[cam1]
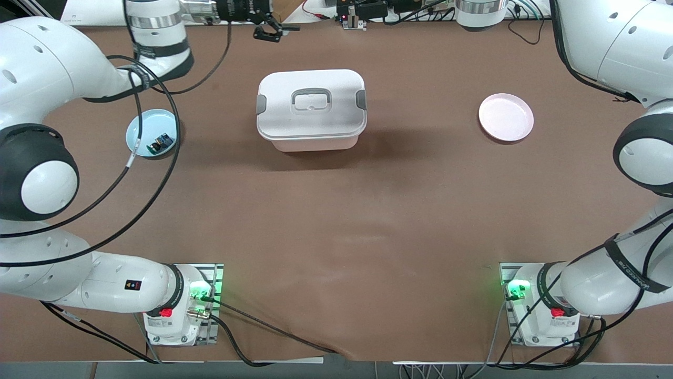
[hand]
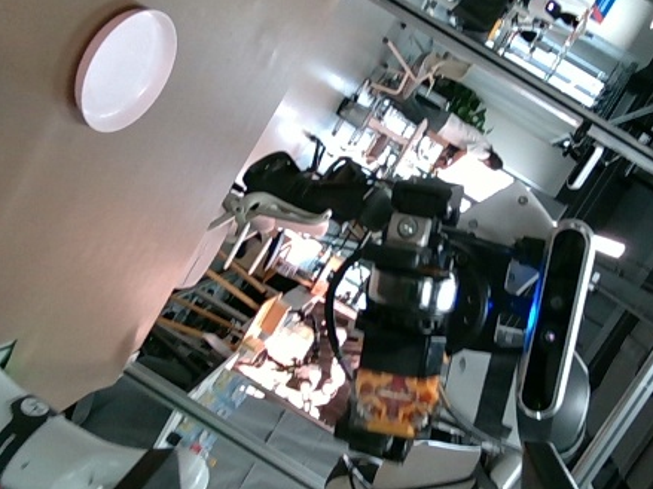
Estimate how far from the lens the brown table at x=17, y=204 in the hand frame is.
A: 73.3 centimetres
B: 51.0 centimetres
A
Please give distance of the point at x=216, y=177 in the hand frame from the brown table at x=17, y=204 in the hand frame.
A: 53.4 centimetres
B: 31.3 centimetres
A
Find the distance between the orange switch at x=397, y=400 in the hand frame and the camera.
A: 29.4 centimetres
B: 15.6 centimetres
A
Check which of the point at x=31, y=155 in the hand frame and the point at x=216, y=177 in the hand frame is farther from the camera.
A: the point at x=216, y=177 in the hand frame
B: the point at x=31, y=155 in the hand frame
A
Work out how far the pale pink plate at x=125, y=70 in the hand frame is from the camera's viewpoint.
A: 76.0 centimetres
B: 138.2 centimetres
A
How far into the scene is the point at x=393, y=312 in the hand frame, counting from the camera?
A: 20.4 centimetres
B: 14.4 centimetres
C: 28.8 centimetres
C
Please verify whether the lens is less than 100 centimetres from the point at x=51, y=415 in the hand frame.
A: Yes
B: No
A
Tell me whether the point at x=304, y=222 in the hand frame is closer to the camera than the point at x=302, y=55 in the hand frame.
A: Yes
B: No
B
